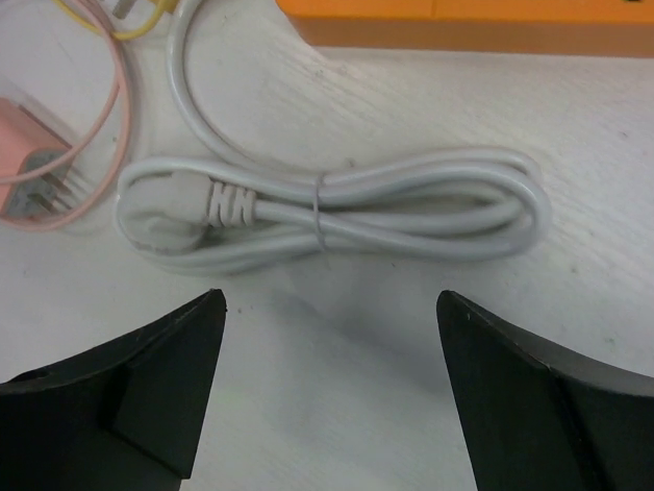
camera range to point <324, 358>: 0.19 m
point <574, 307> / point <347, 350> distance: 0.10 m
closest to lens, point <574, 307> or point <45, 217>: point <574, 307>
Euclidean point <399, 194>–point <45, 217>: 0.18 m
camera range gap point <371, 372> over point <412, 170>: 0.03 m
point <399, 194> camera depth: 0.16 m
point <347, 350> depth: 0.19 m
